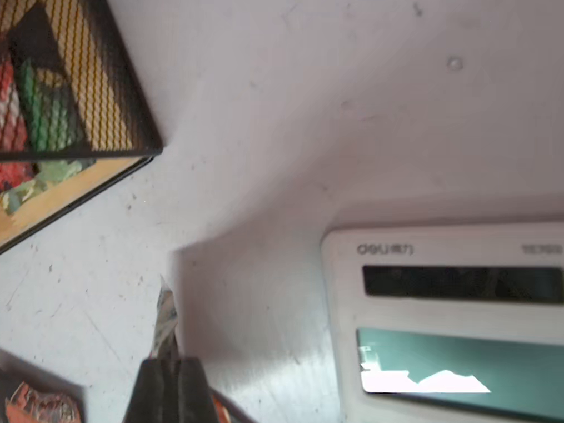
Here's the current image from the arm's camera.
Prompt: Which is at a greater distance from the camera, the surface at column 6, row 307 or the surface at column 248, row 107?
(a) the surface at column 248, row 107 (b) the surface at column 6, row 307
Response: b

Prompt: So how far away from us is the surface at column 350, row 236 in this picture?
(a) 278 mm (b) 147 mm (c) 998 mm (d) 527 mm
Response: b

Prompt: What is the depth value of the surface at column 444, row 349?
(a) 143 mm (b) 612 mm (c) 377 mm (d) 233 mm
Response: a

